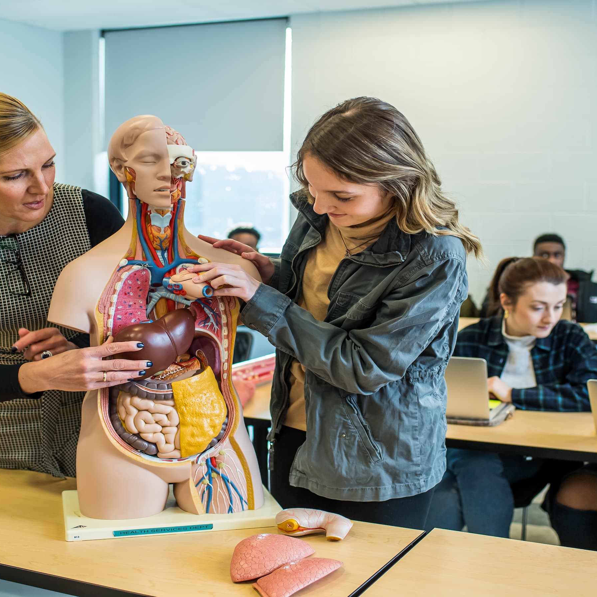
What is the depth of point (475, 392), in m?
2.236
